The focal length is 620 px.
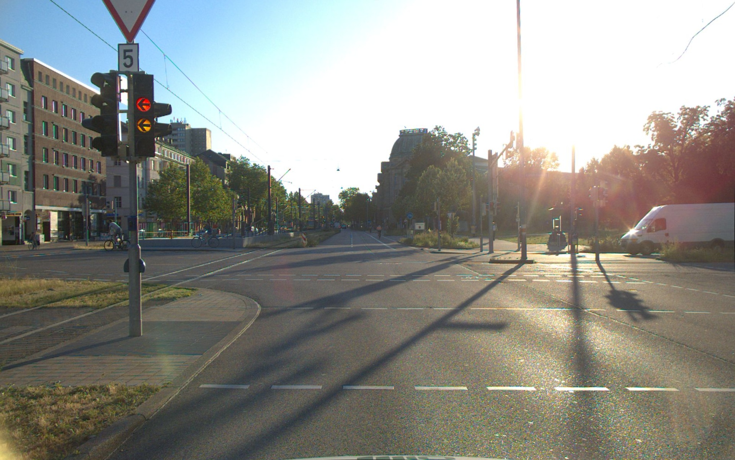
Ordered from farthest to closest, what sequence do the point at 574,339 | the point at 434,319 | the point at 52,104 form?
the point at 52,104 → the point at 434,319 → the point at 574,339

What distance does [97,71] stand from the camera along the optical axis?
8.39m

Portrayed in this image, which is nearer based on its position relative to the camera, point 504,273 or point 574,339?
point 574,339

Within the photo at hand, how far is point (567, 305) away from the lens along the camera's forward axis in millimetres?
12353

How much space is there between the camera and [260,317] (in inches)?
414

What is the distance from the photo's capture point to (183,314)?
429 inches

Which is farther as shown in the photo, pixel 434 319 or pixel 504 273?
pixel 504 273

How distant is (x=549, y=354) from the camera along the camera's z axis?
7.58 m

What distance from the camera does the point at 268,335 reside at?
8.89 metres

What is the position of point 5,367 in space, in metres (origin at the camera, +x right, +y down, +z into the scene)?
(-4.03, 1.47, 6.77)

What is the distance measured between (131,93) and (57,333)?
3.53 m

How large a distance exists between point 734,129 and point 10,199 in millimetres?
75908

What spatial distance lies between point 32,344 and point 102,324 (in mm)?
1322

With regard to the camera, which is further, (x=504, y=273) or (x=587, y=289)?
(x=504, y=273)

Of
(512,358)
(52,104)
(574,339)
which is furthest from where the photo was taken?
(52,104)

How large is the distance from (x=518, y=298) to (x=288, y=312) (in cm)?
525

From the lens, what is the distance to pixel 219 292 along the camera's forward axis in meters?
14.6

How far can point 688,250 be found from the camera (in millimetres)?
27969

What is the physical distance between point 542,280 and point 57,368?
14.0 m

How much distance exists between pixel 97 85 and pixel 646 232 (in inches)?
1293

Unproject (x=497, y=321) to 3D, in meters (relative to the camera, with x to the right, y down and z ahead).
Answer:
(2.06, 1.50, 10.26)

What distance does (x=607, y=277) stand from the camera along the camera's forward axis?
1921cm

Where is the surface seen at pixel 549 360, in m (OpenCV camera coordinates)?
(2.05, 1.49, 7.22)
